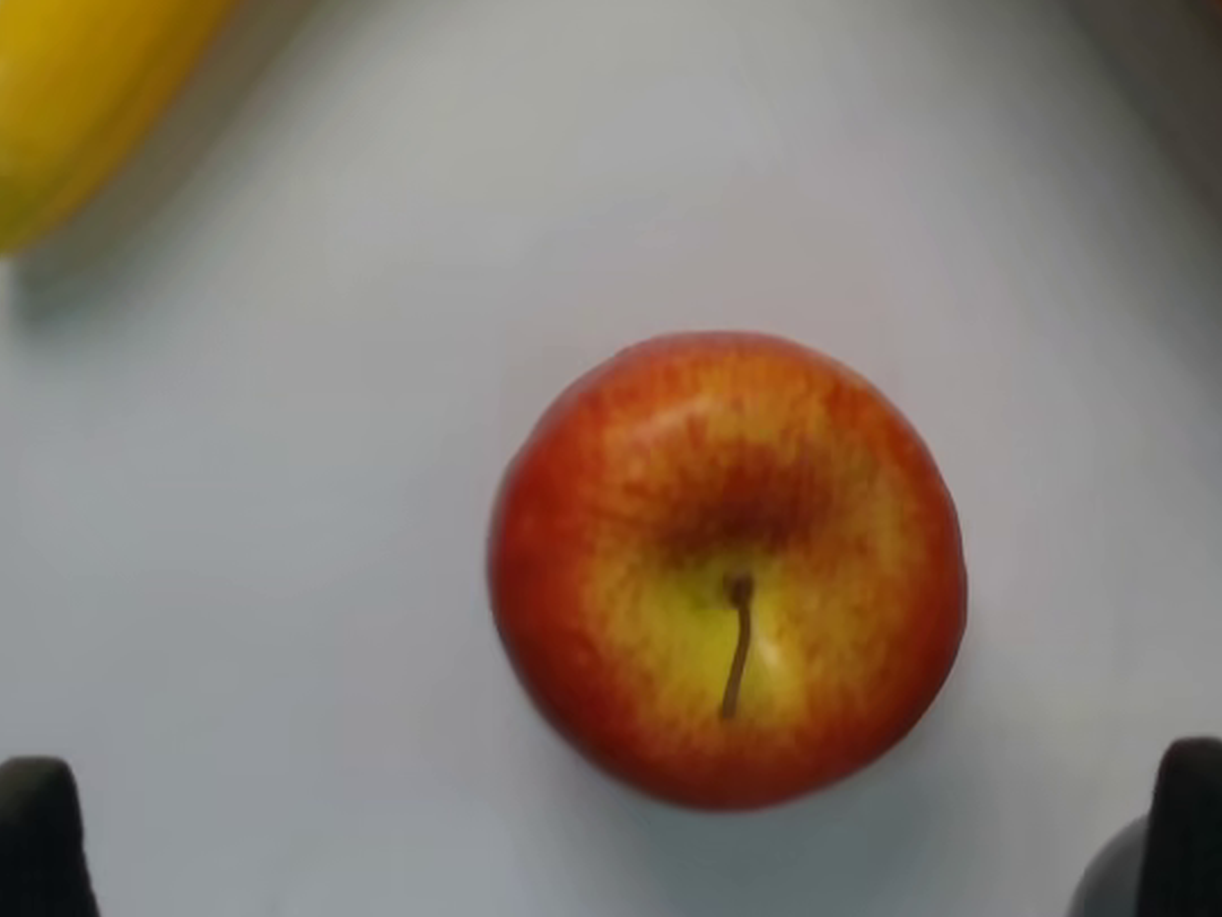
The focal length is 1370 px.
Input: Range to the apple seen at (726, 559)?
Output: 8.4 in from the camera.
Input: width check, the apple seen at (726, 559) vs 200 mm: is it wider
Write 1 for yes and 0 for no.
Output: 0
